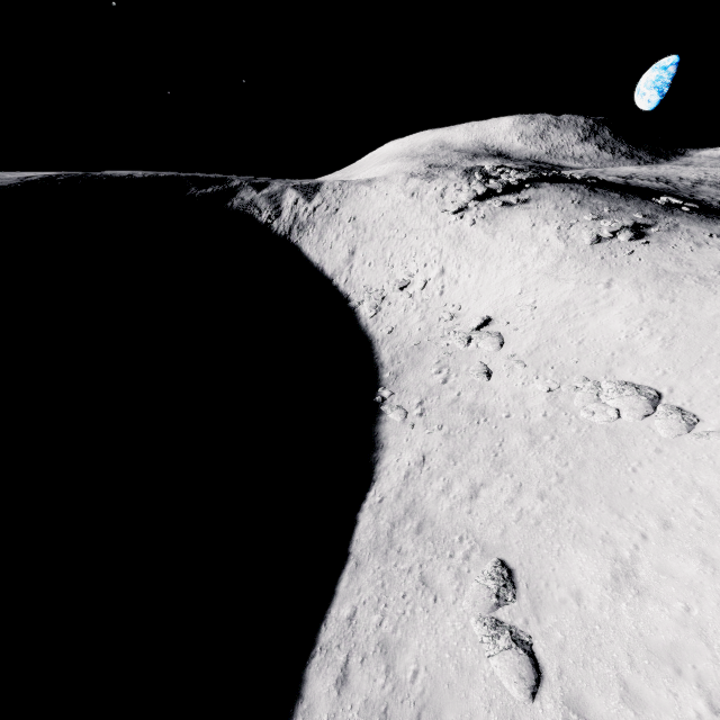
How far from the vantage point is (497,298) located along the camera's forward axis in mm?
26297

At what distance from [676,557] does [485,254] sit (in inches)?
1002

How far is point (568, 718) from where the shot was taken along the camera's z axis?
705cm

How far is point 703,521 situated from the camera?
9.88 metres

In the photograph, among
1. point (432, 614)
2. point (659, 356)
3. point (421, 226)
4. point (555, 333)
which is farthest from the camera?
point (421, 226)

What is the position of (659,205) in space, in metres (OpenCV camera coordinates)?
(26.16, -13.49, 31.41)

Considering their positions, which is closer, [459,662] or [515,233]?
[459,662]

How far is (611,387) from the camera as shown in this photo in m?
15.9

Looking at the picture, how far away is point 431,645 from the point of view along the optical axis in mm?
8945

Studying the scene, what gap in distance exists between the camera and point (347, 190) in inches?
1699

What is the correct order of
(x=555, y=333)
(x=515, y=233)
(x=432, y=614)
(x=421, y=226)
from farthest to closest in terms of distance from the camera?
(x=421, y=226), (x=515, y=233), (x=555, y=333), (x=432, y=614)

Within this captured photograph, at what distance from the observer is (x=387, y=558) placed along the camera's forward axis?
1177 centimetres

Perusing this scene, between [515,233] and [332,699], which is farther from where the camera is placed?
[515,233]

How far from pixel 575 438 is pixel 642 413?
2703 millimetres

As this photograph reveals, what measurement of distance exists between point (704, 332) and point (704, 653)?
15.0 meters

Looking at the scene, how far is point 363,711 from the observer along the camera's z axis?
26.0 feet

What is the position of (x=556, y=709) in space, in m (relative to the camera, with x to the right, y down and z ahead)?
(3.94, 7.02, 7.23)

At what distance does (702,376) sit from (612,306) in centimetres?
771

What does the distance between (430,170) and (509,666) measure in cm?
4815

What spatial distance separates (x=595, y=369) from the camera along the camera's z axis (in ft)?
58.4

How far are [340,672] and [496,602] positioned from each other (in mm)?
4337

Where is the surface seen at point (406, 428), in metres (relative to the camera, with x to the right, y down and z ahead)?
(2.44, 3.55, 18.78)

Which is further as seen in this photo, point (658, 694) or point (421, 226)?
point (421, 226)
